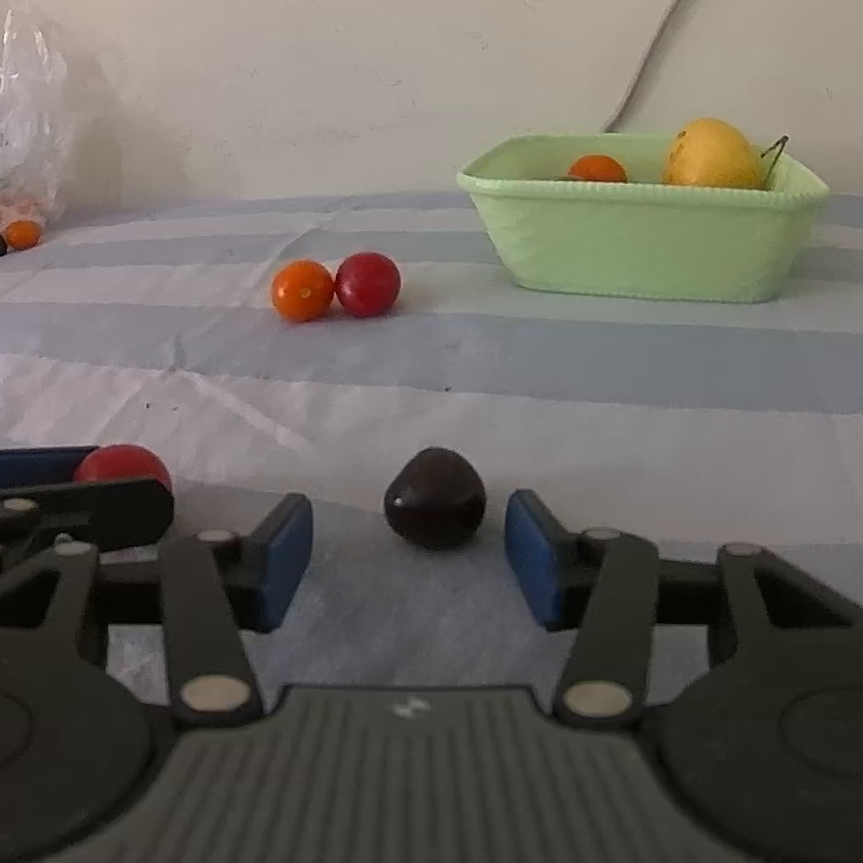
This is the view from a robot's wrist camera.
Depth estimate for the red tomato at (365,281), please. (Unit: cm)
27.8 centimeters.

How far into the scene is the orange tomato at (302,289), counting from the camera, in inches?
11.0 inches.

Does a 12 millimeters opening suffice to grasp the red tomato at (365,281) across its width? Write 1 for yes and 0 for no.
0

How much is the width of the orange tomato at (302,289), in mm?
28 millimeters.

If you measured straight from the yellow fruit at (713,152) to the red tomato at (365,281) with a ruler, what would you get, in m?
0.202 meters.

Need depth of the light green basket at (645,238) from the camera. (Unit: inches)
10.0 inches.

